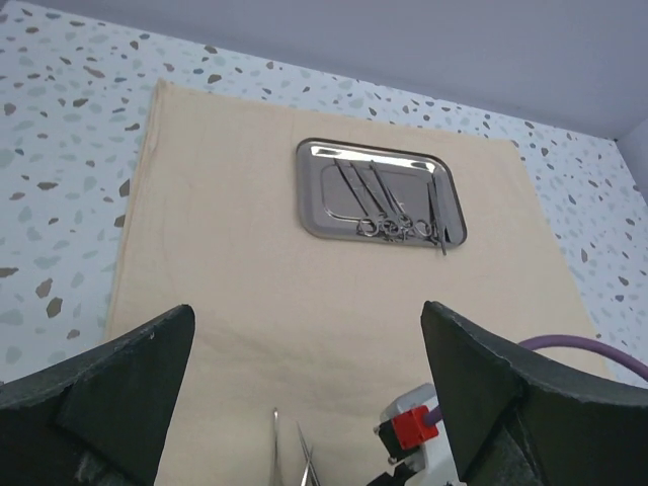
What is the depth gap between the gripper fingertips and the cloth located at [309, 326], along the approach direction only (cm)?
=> 14.4 cm
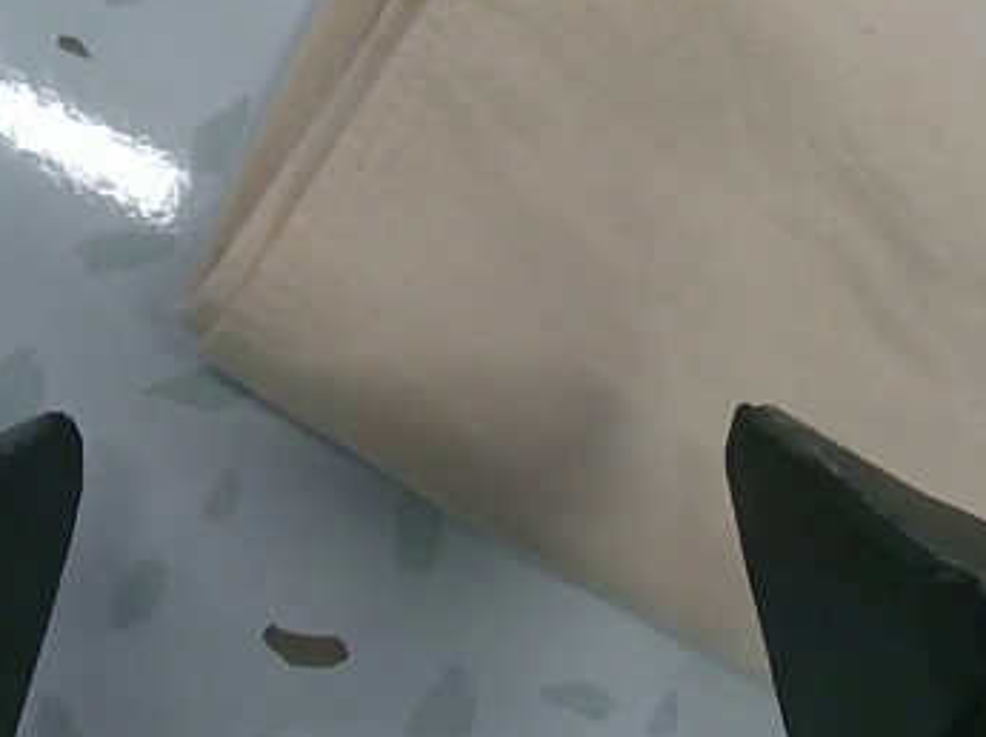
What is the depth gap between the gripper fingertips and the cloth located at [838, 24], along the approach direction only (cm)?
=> 8.0 cm
